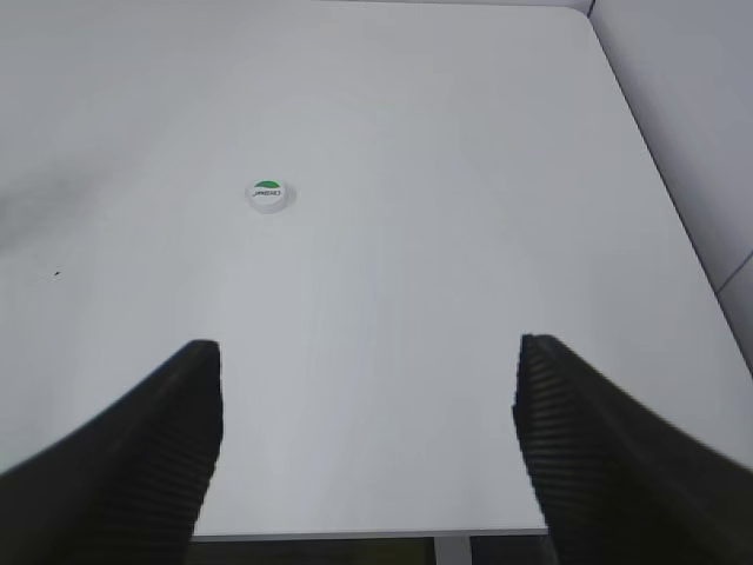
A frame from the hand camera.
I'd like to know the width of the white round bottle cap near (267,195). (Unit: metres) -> 0.034 meters.
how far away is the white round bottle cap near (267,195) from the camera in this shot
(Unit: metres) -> 0.481 meters.
